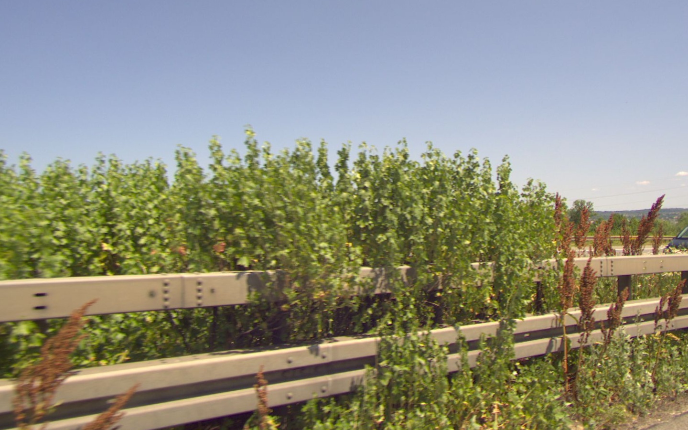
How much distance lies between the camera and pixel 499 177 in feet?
12.9

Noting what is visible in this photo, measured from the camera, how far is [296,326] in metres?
2.87

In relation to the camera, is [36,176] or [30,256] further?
[36,176]

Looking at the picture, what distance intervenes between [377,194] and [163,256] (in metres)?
1.59

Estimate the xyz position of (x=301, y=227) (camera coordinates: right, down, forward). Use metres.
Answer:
(-0.24, 0.07, 2.70)

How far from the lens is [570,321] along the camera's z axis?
12.7ft

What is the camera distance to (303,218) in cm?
272

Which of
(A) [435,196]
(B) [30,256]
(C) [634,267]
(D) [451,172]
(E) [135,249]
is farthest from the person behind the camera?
(C) [634,267]

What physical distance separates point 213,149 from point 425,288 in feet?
5.52

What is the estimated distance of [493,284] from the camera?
364 cm

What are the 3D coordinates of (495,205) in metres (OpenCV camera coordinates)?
(1.23, -0.08, 3.79)

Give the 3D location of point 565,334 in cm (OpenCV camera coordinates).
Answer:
(188, 97, 396)

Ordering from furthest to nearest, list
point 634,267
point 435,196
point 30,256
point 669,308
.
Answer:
1. point 634,267
2. point 669,308
3. point 435,196
4. point 30,256

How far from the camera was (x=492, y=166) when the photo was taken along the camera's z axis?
4.19m

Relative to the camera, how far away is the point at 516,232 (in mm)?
3805

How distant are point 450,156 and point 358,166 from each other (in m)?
0.80

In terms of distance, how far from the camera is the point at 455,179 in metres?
3.78

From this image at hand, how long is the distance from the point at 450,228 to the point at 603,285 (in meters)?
3.44

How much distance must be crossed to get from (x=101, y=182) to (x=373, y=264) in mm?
2189

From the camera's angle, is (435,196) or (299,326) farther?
(435,196)

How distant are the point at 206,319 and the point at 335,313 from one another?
2.56 feet

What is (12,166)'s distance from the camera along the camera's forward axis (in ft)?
11.7

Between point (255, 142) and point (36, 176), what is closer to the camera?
point (255, 142)
